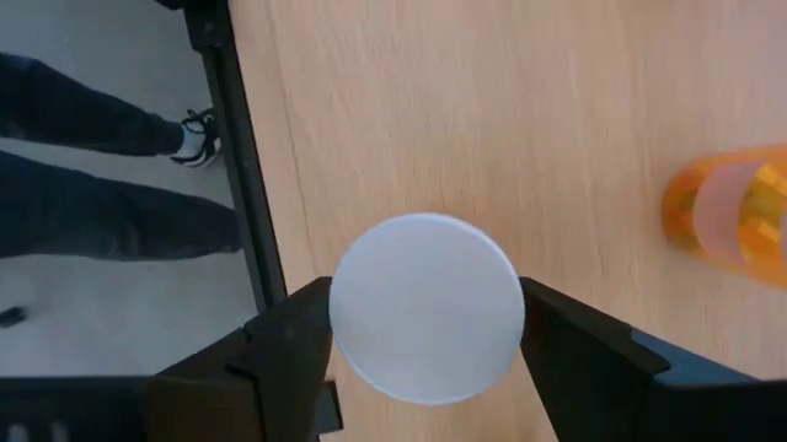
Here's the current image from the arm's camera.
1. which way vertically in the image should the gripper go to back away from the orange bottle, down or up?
Down
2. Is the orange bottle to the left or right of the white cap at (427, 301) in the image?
Right
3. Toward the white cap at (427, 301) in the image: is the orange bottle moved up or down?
Down
